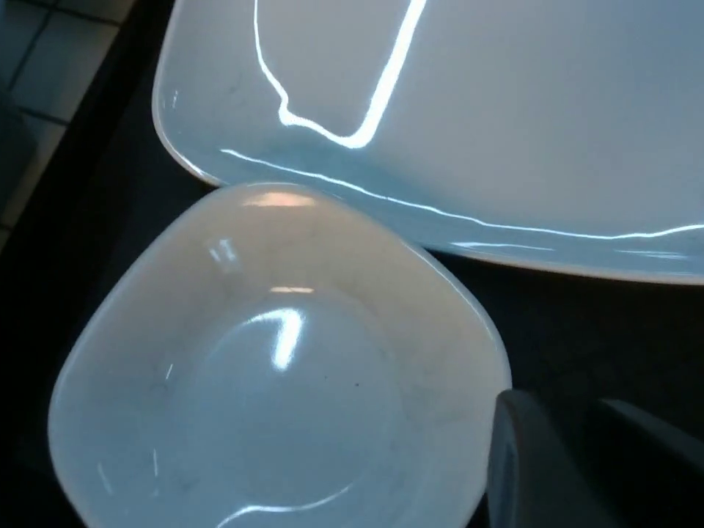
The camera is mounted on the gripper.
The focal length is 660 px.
Are the camera and the small white dish at [273, 367] more than 50 cm apart? True or false?
Answer: false
dist the small white dish at [273, 367] to the surface at [16, 167]? No need to be exact. Answer in a sentence.
Answer: Taking depth into account, the small white dish at [273, 367] and the surface at [16, 167] are 13 cm apart.
distance from camera to the surface at [358, 362]? No need to be exact. Answer in a sentence.
Answer: The camera's distance to the surface at [358, 362] comes out to 22 cm.
Need depth of the black tray at [619, 315] from the camera. No need to be exact. Answer in a sentence.
Answer: Measured from the camera, the black tray at [619, 315] is 22 cm away.
Range to the surface at [207, 334]? No need to be exact. Answer in a sentence.
Answer: Seen from the camera, the surface at [207, 334] lies at a depth of 22 cm.
Guess how far the surface at [320, 235] is from the lens. No need to be exact. Answer in a sentence.
Answer: The image puts the surface at [320, 235] at a depth of 22 cm.
How far are the black tray at [619, 315] and the surface at [168, 251] from each other? No need to be exact. Answer in a sentence.
Answer: The straight-line distance between the black tray at [619, 315] and the surface at [168, 251] is 15 cm.
